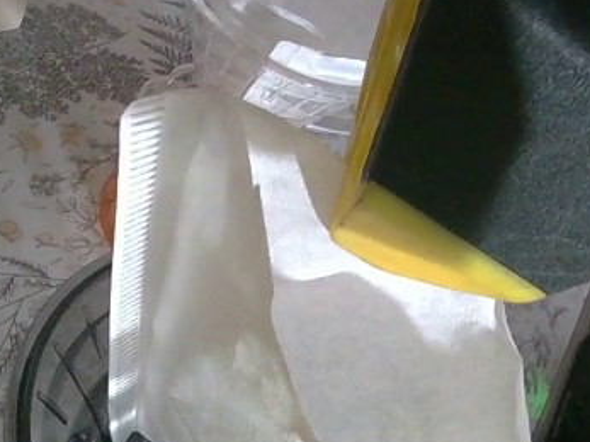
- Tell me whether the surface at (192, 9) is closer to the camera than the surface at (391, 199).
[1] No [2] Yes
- [1]
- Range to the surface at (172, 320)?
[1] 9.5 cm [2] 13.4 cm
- [2]
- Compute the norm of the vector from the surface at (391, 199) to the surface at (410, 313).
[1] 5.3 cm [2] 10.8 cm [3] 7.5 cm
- [1]
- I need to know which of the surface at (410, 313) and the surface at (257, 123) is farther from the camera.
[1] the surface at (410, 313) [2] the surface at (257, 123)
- [1]
